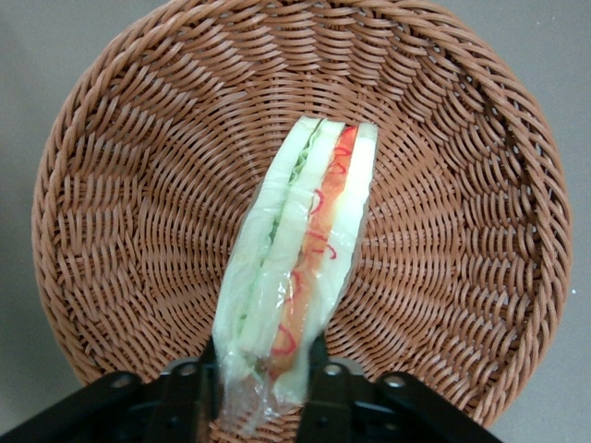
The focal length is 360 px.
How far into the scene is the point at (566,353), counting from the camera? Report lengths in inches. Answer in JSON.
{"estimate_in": 9.9}
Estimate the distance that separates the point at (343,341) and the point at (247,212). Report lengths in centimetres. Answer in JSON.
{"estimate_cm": 12.9}
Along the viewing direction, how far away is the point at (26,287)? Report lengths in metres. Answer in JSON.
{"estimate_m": 0.267}
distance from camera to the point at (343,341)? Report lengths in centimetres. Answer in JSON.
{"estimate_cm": 24.4}
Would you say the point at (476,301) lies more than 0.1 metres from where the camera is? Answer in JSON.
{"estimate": true}
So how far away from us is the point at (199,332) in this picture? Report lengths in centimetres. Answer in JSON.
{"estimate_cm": 24.8}
